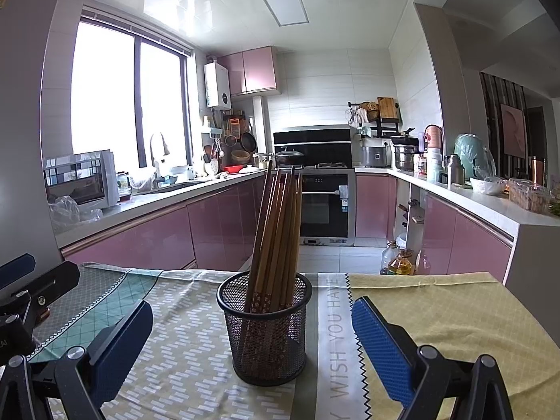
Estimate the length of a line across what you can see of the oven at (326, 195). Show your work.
Physical span ≈ 76.6 cm
Edges: (326, 168), (326, 245)
Apparent span = 245 − 168 = 77 px
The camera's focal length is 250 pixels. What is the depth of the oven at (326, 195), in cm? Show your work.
Distance from the camera = focal length × physical span ÷ apparent span = 250 × 76.6 ÷ 77 = 248.7 cm
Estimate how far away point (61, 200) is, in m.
0.58
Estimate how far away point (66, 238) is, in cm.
59.0
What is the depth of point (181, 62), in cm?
208.1
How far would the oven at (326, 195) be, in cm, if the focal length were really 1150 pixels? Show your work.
Distance from the camera = focal length × physical span ÷ apparent span = 1150 × 76.6 ÷ 77 = 1144.0 cm
